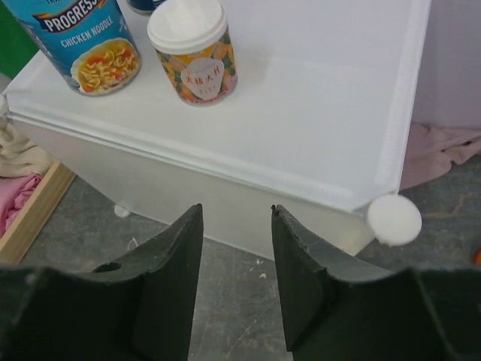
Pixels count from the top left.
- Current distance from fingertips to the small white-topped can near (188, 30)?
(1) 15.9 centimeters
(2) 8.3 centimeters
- 1
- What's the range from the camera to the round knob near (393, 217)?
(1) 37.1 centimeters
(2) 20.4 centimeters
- 2
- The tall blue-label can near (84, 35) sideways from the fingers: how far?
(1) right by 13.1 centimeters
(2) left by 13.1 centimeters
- 2
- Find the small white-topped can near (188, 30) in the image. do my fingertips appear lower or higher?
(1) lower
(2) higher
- 1
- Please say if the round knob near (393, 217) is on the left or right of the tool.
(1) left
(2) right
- 2
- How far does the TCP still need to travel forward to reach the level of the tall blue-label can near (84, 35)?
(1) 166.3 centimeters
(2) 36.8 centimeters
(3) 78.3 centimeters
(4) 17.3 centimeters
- 4
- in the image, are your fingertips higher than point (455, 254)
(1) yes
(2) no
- 1
